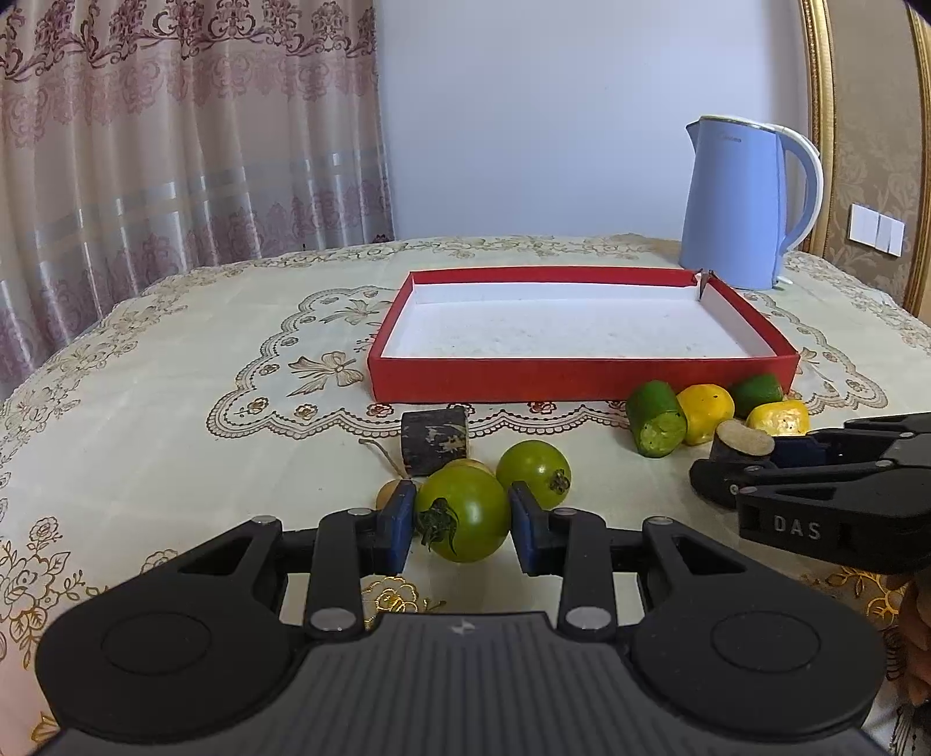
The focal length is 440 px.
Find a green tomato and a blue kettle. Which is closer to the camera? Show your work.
Green tomato: at (535, 463), depth ≈ 19.1 cm
Blue kettle: at (735, 234), depth ≈ 45.8 cm
Depths: 19.1 < 45.8
Closer: green tomato
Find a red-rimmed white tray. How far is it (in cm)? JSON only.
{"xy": [464, 334], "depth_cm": 36.7}
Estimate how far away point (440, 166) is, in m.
1.23
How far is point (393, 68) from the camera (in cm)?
109.0
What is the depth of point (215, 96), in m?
0.72
